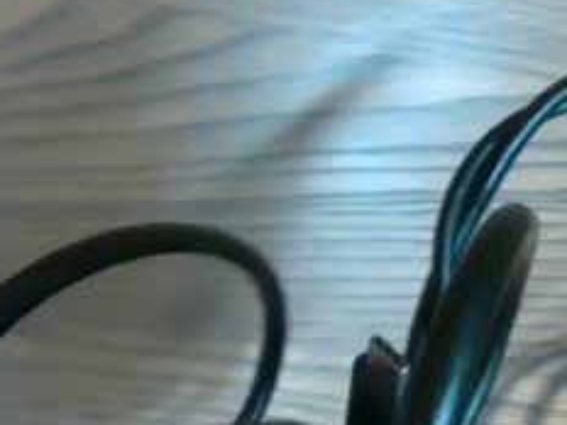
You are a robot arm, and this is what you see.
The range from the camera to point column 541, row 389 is 0.324 m.
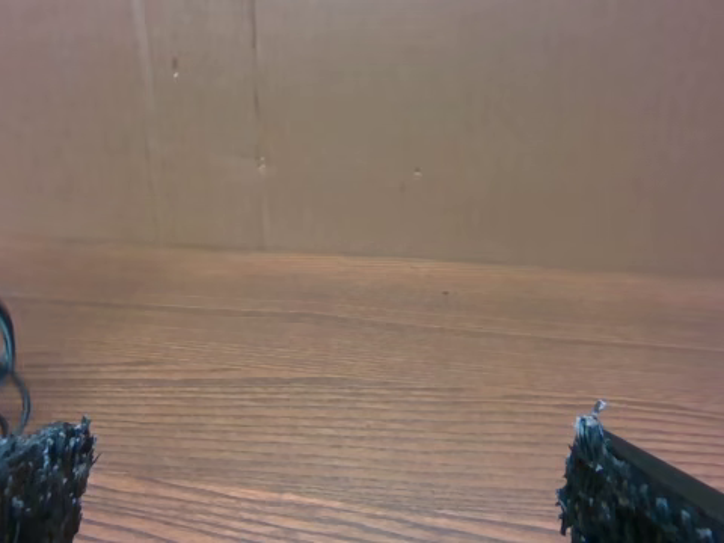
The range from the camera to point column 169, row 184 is 0.623 m.
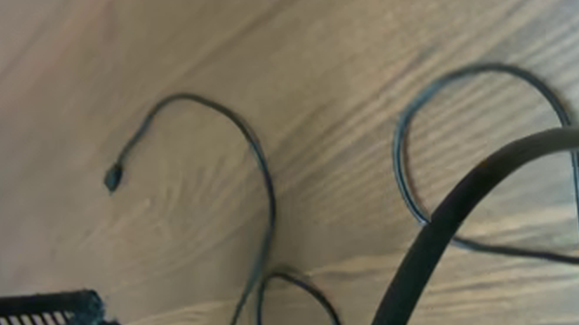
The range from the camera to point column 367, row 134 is 0.409 m.
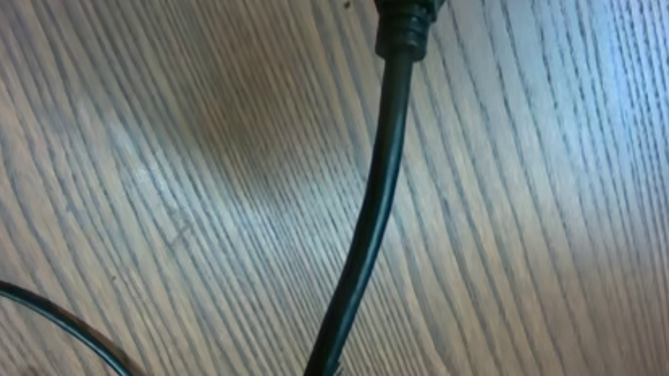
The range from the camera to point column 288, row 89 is 0.218 m.
